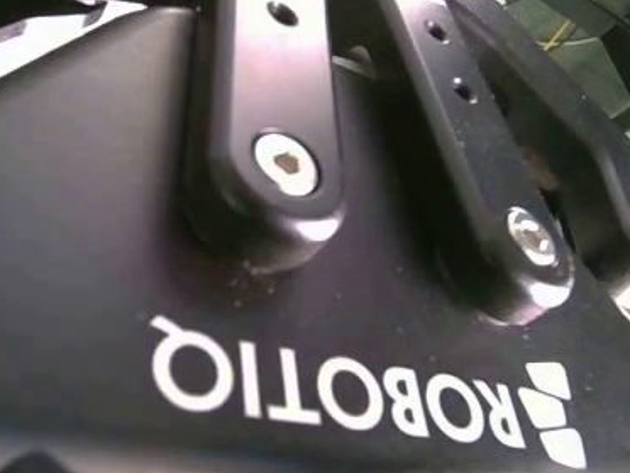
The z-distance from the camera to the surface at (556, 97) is 13 cm.
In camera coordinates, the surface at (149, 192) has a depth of 7 cm.
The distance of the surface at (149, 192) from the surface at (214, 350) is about 2 cm.
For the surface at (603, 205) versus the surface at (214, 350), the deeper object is the surface at (603, 205).
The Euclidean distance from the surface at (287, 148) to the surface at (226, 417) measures 3 cm.
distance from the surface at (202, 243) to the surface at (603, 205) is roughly 7 cm
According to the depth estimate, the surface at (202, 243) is 7 cm from the camera.
